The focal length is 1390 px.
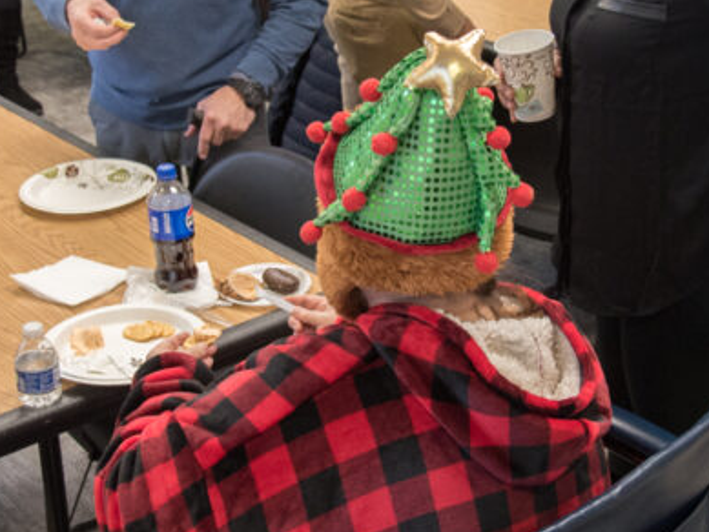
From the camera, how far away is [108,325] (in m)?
2.12

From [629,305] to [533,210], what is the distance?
0.89m

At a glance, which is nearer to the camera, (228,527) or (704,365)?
(228,527)

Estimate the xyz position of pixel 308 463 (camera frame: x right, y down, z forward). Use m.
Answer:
(-0.05, 0.20, 1.46)

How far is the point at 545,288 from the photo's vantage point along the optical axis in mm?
3515

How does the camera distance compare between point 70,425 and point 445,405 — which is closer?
point 445,405

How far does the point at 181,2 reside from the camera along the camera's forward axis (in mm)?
2732

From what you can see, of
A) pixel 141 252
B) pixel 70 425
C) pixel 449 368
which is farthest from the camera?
pixel 141 252

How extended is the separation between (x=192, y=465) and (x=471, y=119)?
1.54 feet

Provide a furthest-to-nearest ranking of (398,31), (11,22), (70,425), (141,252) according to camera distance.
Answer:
(11,22) → (398,31) → (141,252) → (70,425)

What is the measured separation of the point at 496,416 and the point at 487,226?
19cm

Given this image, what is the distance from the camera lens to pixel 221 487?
1479 mm

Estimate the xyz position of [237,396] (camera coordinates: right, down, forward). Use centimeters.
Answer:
(-12, 13, 146)

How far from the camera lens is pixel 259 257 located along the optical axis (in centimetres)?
232

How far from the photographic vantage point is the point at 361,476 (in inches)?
57.3

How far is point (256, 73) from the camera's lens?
2.72 m

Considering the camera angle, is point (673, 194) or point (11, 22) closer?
point (673, 194)

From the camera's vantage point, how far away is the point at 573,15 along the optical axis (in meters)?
2.11

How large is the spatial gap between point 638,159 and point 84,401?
0.89 metres

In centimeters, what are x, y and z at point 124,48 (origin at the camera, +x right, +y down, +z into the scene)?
(-46, -44, 278)

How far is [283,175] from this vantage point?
2486 millimetres

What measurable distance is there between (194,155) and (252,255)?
1.73ft

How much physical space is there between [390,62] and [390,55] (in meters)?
0.03
